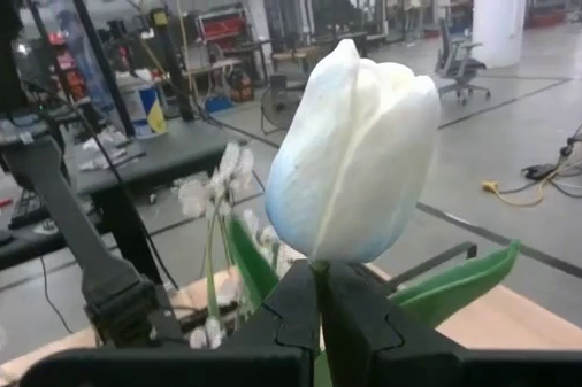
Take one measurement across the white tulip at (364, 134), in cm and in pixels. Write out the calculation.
True size ≈ 5.3 cm
Endpoints: (311, 259), (395, 64)
Apparent size = √((395 - 311)² + (259 - 64)²) = 212 px
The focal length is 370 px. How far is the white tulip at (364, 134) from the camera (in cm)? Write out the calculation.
Depth = focal length × true size / apparent size = 370 × 5.3 / 212 = 9.2 cm
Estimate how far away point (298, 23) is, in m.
4.651
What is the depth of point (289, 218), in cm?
9.6
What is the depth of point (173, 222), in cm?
297.2
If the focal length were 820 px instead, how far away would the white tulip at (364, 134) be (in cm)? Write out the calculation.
Depth = focal length × true size / apparent size = 820 × 5.3 / 212 = 20.5 cm
